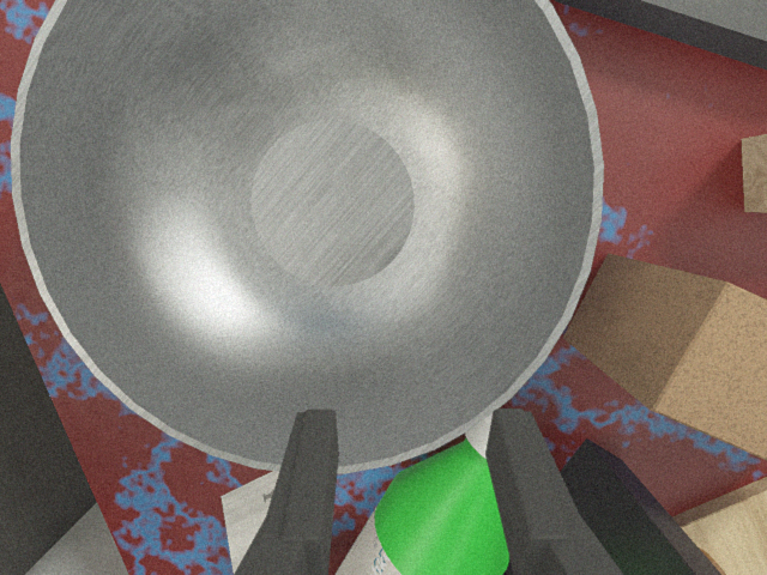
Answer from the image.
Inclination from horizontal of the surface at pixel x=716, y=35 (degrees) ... 90
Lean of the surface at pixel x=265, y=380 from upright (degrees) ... 31
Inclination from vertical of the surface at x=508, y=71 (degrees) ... 24
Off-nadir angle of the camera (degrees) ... 11
